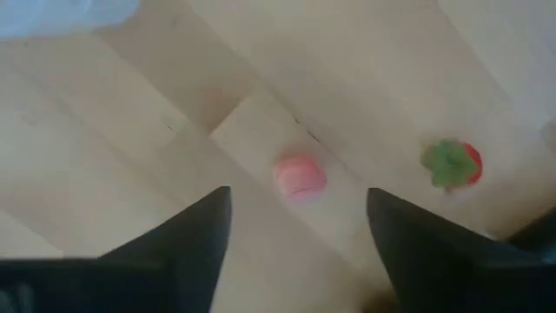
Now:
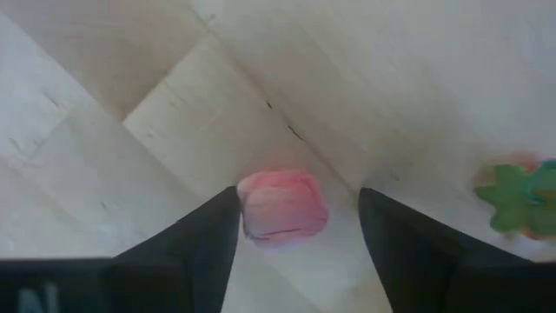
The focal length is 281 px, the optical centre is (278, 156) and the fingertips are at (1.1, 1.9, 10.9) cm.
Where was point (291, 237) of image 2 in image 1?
[305, 193]
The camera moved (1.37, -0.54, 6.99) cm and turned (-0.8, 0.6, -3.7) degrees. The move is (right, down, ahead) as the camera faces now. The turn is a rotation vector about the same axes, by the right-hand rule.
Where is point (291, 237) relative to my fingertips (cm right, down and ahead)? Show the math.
Match in image 1: (305, 193)
Lens distortion: small
Corrected for the turn = (305, 193) rotated by (0.8, -0.6, 3.7) degrees = (300, 191)
Parallax in y = 191 - 237 = -46 px
Pixels from centre = 191 - 156 = 35 px
Depth = (focal length * move down - pixels from centre * move ahead) / parallax = (281 * (-0.54) - 35 * 6.99) / (-46) = (-151.74 - 244.65) / (-46) = -396.39 / (-46) = 8.6 cm
Right of the camera = (x - centre x) * depth / focal length = (291 - 278) * 8.6 / 281 = 0.4 cm
Down from the camera = (y - centre y) * depth / focal length = (237 - 156) * 8.6 / 281 = 2.5 cm
From the fingertips = (right, down, depth) - fingertips = (0.4, 2.5, 8.6) - (1.1, 1.9, 10.9) = (-0.7, 0.6, -2.3) cm
Between the fingers? yes
